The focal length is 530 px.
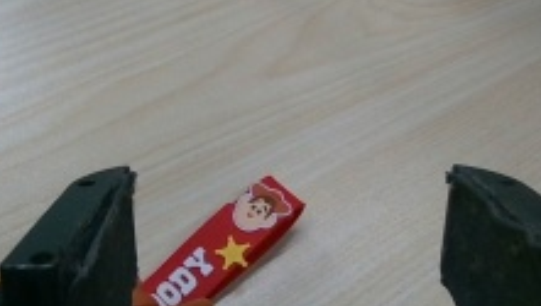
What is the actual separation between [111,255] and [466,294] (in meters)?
0.06

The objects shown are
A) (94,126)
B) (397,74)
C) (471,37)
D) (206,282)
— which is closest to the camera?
(206,282)

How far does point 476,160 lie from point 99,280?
16.5cm

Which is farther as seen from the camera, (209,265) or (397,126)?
(397,126)

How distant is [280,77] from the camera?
22.2 cm

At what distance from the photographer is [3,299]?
0.217ft

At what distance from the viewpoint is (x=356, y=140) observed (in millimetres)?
204

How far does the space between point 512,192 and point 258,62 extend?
152 mm

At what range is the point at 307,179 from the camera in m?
0.19

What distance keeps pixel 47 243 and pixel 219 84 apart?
150 millimetres

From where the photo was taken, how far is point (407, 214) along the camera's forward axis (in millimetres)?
185

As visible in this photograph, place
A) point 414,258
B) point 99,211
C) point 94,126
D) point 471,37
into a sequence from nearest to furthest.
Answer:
1. point 99,211
2. point 414,258
3. point 94,126
4. point 471,37

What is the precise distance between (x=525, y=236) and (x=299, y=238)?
0.10 metres

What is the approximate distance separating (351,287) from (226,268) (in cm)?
4.0

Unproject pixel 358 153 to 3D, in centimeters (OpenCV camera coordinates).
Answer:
(3.3, 0.0, 20.1)

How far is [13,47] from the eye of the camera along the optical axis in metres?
0.22

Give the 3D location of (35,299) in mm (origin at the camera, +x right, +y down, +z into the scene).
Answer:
(-30, 19, 66)

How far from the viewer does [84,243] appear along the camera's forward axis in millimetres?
75

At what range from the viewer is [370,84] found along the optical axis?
0.23 metres

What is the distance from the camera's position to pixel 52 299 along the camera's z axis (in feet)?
0.21

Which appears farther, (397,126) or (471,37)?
(471,37)

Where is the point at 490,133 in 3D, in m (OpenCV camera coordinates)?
(0.087, -0.008, 0.215)

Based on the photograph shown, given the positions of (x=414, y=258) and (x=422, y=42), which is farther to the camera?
(x=422, y=42)
